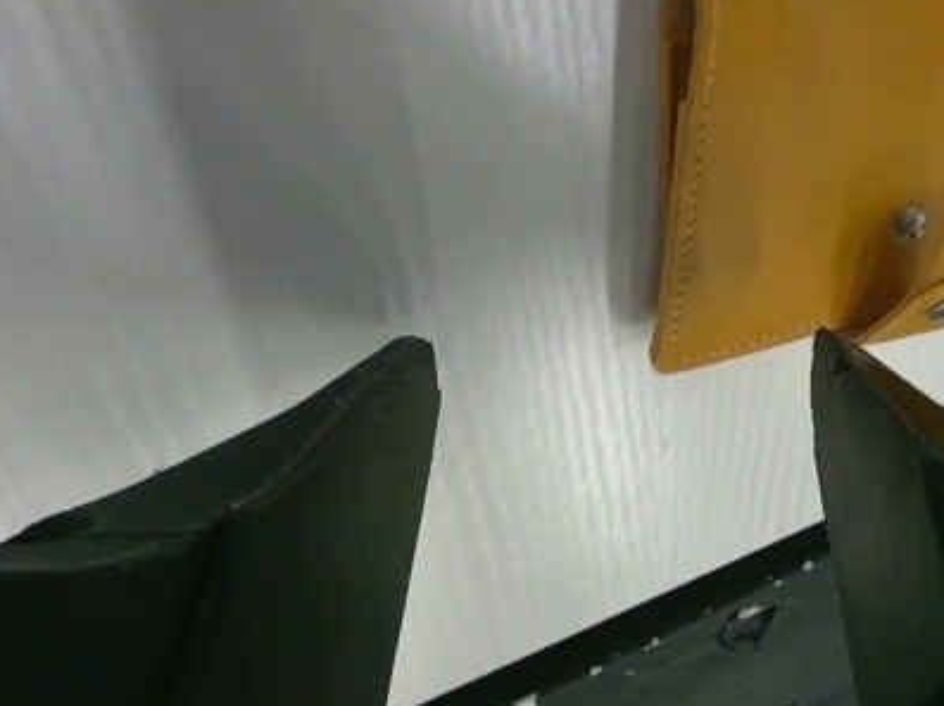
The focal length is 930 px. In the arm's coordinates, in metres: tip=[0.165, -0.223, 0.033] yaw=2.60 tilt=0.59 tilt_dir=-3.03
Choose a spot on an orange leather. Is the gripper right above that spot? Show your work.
Orange leather: pixel (938, 60)
Going straight down, the gripper lands at: (561, 291)
Error right in the picture: about 0.067 m
Error up in the picture: about 0.037 m
Picture right, in the arm's axes = (cos(yaw), sin(yaw)) = (cos(2.60), sin(2.60)) = (-0.857, 0.516)
Picture up, in the arm's axes = (-sin(yaw), cos(yaw)) = (-0.516, -0.857)
Move = error right * picture right + error up * picture up = 0.067 * (-0.857, 0.516) + 0.037 * (-0.516, -0.857) = (-0.077, 0.003) m
Target = tip + move = (0.165, -0.223) + (-0.077, 0.003) = (0.088, -0.220) m
Length of the move = sqrt((-0.077)^2 + 0.003^2) = 0.077 m
Lined up (within 0.02 m)? 0.077 >= 0.02, so no
